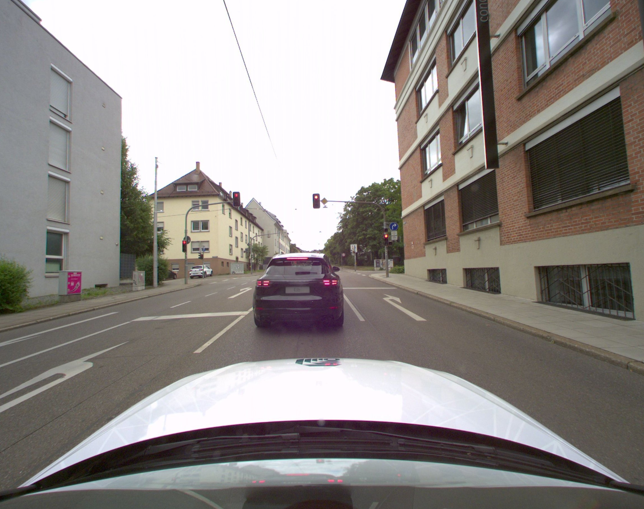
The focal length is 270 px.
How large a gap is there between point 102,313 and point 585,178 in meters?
14.6

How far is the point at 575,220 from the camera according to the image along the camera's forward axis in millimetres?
6936

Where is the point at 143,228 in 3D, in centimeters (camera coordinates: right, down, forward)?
(-1342, -195, 1985)

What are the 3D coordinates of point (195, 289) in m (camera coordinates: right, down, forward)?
(-7.77, 2.12, 16.23)

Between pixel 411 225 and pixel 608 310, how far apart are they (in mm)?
12627

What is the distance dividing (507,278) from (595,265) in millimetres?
2779

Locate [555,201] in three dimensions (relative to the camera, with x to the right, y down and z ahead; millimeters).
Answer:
(6400, -1447, 7658)

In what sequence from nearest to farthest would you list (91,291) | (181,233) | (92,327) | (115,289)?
(92,327)
(91,291)
(115,289)
(181,233)

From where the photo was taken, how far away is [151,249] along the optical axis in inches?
822

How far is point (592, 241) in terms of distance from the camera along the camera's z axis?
652 cm

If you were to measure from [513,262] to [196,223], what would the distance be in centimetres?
4034

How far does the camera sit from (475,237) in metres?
11.0

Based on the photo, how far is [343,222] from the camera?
53403 millimetres

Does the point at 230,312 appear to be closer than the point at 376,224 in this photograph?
Yes

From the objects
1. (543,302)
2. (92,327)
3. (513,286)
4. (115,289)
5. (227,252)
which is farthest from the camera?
(227,252)

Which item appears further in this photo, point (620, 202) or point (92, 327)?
point (92, 327)

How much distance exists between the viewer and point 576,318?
600 centimetres

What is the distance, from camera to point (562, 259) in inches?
288

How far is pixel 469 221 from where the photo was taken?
38.5ft

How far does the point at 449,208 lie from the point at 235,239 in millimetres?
38174

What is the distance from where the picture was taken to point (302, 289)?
5458 millimetres

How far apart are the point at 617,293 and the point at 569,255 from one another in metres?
1.27

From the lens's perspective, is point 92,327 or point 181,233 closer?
point 92,327
